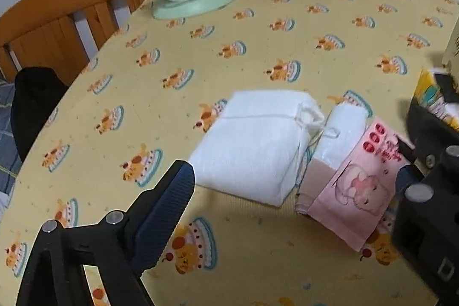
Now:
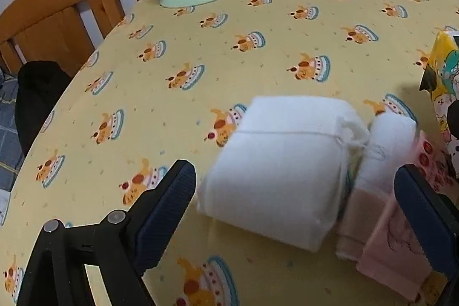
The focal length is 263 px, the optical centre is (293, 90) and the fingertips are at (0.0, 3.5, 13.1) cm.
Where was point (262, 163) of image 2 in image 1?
[237, 141]
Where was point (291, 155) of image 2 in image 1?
[260, 133]
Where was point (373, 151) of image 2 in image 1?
[329, 131]
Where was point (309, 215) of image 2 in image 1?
[274, 178]
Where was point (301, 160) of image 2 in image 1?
[268, 137]
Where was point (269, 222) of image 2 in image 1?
[242, 185]
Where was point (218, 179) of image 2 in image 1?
[202, 156]
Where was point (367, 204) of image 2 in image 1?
[321, 171]
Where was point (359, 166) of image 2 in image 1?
[317, 143]
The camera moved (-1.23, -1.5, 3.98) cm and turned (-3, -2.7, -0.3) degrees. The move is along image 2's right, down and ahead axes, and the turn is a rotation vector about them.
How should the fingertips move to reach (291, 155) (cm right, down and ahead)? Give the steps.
Same point in image 1: (260, 133)
Lens distortion: small
Corrected for the turn = (260, 133) rotated by (3, 2.7, 0.3) degrees = (273, 119)
Shift in y = 119 − 155 = -36 px
Pixels from centre = 119 − 90 = 29 px
Depth = (focal length × move down − pixels from centre × move ahead) / shift = (263 × (-1.5) − 29 × 3.98) / (-36) = (-394.5 − 115.42) / (-36) = -509.92 / (-36) = 14.2 cm
Right of the camera = (x − centre x) × depth / focal length = (291 − 293) × 14.2 / 263 = -0.1 cm
Down from the camera = (y − centre y) × depth / focal length = (155 − 90) × 14.2 / 263 = 3.5 cm
From the fingertips = (right, down, depth) − fingertips = (-0.1, 3.5, 14.2) − (0.0, 3.5, 13.1) = (-0.1, 0.0, 1.1) cm
Between the fingers? maybe
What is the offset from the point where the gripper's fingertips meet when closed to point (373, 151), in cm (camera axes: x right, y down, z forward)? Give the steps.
Same point in image 1: (329, 131)
Lens distortion: small
Corrected for the turn = (329, 131) rotated by (3, 2.7, 0.3) degrees = (341, 117)
Shift in y = 117 − 151 = -34 px
Pixels from centre = 117 − 90 = 27 px
Depth = (focal length × move down − pixels from centre × move ahead) / shift = (263 × (-1.5) − 27 × 3.98) / (-34) = (-394.5 − 107.46) / (-34) = -501.96 / (-34) = 14.8 cm
Right of the camera ≈ 4.7 cm
Down from the camera ≈ 3.6 cm
From the fingertips = (right, down, depth) − fingertips = (4.7, 3.6, 14.8) − (0.0, 3.5, 13.1) = (4.7, 0.1, 1.7) cm
Between the fingers? no
